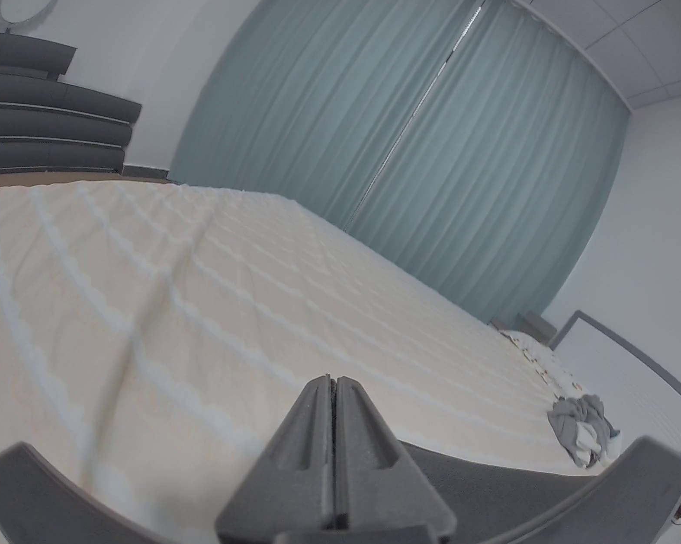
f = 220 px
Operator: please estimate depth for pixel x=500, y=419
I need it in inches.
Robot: 13.1 inches.
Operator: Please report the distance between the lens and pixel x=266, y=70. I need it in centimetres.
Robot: 123.9 centimetres.
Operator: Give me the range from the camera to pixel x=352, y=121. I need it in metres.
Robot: 1.292 metres.
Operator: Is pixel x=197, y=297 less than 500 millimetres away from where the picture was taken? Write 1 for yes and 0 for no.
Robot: 1
